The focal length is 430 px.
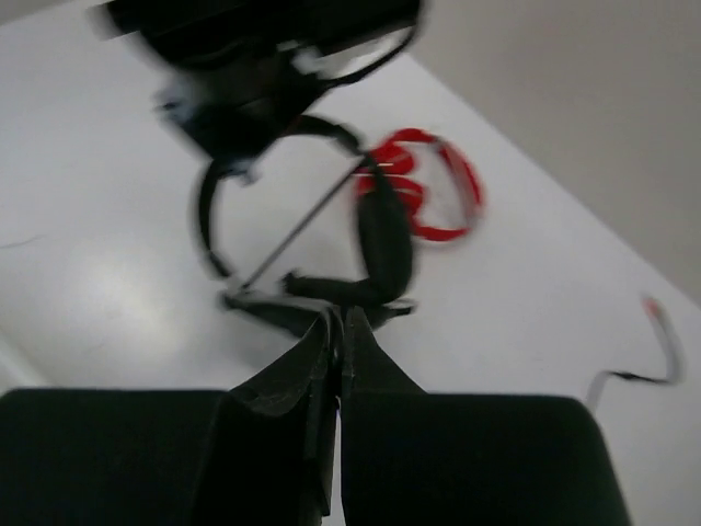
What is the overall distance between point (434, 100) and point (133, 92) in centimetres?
45.1

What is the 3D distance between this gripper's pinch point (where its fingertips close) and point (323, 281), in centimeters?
20.4

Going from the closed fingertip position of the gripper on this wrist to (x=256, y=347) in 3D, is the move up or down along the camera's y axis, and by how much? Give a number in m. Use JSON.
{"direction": "down", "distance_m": 0.078}

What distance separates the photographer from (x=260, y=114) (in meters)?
0.250

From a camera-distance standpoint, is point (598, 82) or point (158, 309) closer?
point (158, 309)

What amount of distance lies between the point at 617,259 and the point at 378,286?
52.8cm

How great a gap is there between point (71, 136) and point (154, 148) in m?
0.093

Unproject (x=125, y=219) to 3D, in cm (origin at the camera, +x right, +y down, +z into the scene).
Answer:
(-26.9, -4.6, 49.0)

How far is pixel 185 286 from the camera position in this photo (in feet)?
1.574

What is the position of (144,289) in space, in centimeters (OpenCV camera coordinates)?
(-23.5, 3.3, 46.5)

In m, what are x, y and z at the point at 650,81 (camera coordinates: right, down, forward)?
(0.370, -0.228, 0.542)

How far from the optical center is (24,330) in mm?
419

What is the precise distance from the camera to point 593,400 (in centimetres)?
57.4

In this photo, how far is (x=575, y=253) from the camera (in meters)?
0.669

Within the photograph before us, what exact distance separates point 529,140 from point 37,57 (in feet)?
2.328

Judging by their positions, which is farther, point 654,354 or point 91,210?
point 654,354

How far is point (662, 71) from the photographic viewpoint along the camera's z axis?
0.527 metres

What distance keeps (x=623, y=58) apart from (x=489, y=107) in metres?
0.211

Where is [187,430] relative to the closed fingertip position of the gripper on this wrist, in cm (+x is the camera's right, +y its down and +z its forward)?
(-0.7, -0.7, -11.8)

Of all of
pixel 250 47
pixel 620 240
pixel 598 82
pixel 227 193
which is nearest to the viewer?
pixel 250 47

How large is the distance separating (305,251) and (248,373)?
6.35 inches

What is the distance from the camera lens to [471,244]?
61.8 centimetres

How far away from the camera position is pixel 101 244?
471 mm

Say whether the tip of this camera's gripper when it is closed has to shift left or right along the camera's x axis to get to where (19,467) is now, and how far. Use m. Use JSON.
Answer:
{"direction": "left", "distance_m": 0.018}

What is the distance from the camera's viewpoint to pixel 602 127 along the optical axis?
2.025 feet

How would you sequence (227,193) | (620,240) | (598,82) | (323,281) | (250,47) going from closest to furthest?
(250,47) → (323,281) → (227,193) → (598,82) → (620,240)
